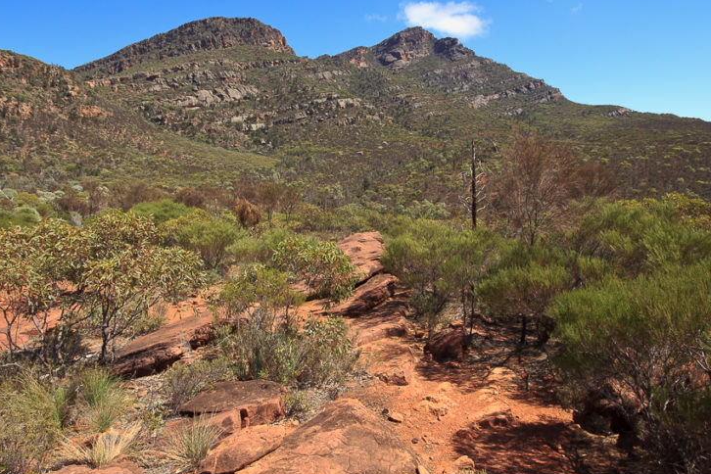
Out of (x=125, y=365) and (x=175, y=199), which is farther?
(x=175, y=199)

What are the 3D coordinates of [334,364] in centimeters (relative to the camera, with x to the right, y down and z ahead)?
(-43, 235, 703)

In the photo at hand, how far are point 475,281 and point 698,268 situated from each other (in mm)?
4436

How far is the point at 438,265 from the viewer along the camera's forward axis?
33.6ft

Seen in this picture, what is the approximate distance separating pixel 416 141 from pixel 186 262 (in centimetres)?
5388

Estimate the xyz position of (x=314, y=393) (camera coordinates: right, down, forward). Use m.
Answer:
(-0.73, 2.67, 6.51)

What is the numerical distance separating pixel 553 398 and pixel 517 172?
9967 mm

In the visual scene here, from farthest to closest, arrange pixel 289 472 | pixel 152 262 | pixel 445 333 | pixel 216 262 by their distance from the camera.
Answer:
pixel 216 262 → pixel 445 333 → pixel 152 262 → pixel 289 472

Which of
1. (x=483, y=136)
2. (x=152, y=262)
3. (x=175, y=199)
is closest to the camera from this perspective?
(x=152, y=262)

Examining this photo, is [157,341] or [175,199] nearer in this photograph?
[157,341]

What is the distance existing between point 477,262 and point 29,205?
86.0ft

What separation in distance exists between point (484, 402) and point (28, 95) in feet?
218

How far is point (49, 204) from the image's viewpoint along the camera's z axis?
2275cm

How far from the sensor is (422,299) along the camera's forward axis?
410 inches

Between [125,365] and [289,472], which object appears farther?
[125,365]

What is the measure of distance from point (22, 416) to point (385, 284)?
28.5 ft

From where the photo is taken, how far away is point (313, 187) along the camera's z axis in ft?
129

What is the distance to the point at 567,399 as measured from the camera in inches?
253

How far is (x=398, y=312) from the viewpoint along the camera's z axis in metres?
10.9

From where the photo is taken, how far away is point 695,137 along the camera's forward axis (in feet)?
159

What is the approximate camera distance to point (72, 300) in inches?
255

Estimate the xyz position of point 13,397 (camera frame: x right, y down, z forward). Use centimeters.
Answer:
(-506, 236, 515)

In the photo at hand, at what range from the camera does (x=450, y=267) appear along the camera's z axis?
30.9ft
